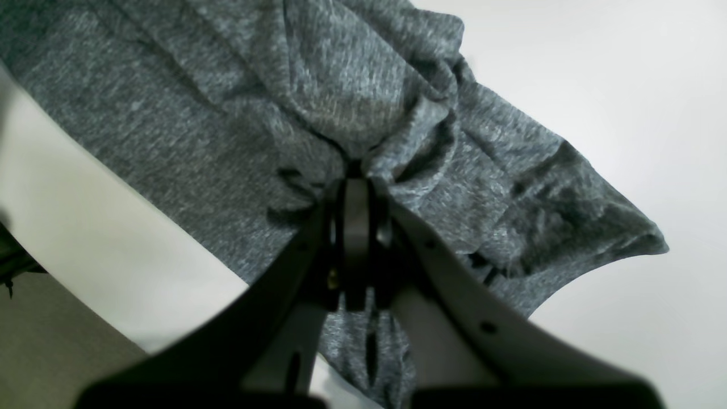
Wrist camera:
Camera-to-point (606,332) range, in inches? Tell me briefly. 9.1in.
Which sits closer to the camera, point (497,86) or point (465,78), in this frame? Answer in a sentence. Point (465,78) is nearer the lens.
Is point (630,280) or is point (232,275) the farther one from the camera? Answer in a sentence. Point (630,280) is further.
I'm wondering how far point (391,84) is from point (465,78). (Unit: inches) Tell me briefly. approx 1.6in
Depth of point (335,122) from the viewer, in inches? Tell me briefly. Around 5.8in.
